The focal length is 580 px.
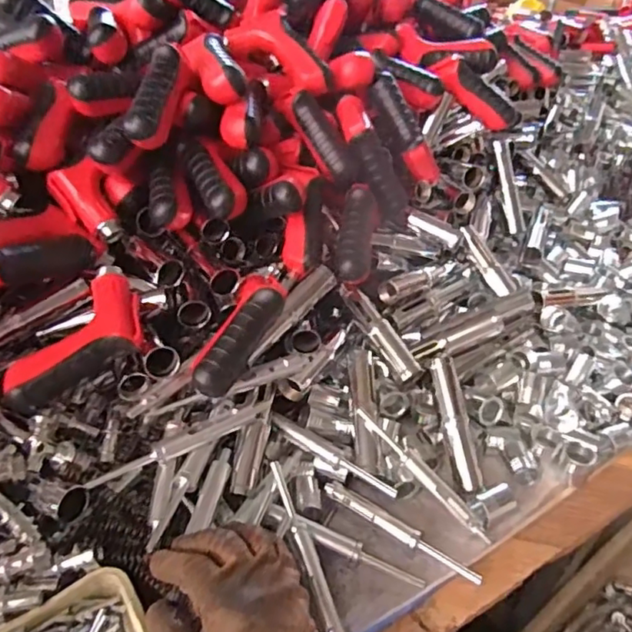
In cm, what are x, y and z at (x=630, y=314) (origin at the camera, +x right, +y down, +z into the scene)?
(38.7, -0.1, 71.1)

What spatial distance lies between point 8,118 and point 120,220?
133 mm

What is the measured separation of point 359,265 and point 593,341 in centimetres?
30.4

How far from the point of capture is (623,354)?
66.6 centimetres

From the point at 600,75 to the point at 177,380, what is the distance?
3.326ft

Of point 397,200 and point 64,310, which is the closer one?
point 64,310

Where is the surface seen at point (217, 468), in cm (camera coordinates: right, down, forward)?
(-8.2, 12.8, 48.5)

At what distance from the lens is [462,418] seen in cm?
55.3

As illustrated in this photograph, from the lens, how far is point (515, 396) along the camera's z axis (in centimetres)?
59.4

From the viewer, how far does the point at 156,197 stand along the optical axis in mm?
568

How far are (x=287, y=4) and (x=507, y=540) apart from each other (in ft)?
2.048

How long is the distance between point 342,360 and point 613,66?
91.4 centimetres

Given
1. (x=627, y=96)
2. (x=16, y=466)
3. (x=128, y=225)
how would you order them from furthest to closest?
(x=627, y=96), (x=128, y=225), (x=16, y=466)

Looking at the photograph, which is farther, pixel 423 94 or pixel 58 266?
pixel 423 94

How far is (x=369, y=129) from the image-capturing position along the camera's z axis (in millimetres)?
623

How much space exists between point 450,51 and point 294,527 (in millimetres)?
613

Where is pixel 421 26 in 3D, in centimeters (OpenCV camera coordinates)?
(15.0, -41.1, 82.2)

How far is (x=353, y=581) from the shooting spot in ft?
1.537

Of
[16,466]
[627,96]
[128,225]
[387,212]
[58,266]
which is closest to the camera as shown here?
[16,466]

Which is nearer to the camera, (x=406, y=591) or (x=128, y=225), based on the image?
(x=406, y=591)

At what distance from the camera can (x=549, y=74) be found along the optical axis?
0.954 meters

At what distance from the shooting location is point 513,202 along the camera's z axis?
0.774m

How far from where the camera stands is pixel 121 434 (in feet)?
1.677
